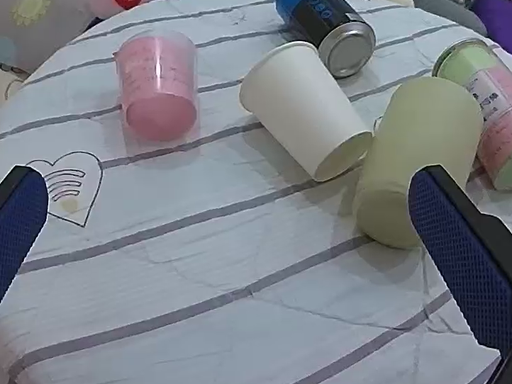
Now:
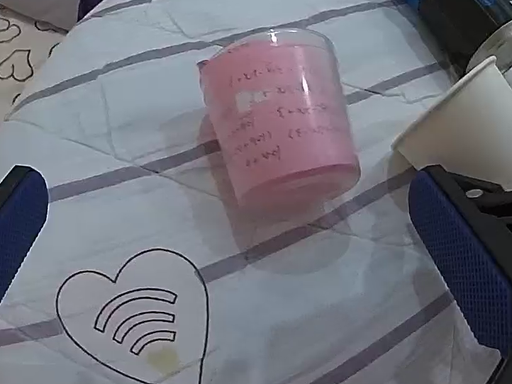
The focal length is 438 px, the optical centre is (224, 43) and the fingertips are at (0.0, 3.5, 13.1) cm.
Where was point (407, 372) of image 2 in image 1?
[220, 237]
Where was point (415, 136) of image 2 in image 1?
[243, 93]
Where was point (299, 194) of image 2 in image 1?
[158, 119]
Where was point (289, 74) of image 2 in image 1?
[152, 50]
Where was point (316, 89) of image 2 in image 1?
[169, 59]
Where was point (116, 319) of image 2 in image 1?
[48, 183]
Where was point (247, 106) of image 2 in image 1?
[129, 69]
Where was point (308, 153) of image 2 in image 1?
[154, 88]
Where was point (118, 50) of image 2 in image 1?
[80, 60]
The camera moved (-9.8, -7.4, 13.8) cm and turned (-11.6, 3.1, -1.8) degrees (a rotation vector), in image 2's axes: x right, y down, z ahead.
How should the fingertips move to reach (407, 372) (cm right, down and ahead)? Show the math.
Match in image 1: (220, 237)
Lens distortion: too large to triangulate
Depth ≈ 13.6 cm
Right of the camera ≈ 7.9 cm
Down from the camera ≈ 14.2 cm
From the fingertips = (right, down, depth) - fingertips = (7.9, 14.2, 13.6) - (0.0, 3.5, 13.1) = (7.9, 10.7, 0.5) cm
If I closed now, would that point be between the fingertips? no
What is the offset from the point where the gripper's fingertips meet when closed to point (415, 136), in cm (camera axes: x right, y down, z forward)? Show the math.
Match in image 1: (243, 93)
Lens distortion: too large to triangulate
Depth ≈ 19.6 cm
Right of the camera ≈ 9.3 cm
Down from the camera ≈ 4.5 cm
From the fingertips = (right, down, depth) - fingertips = (9.3, 4.5, 19.6) - (0.0, 3.5, 13.1) = (9.3, 1.0, 6.5) cm
If I closed now, would that point be between the fingertips? no
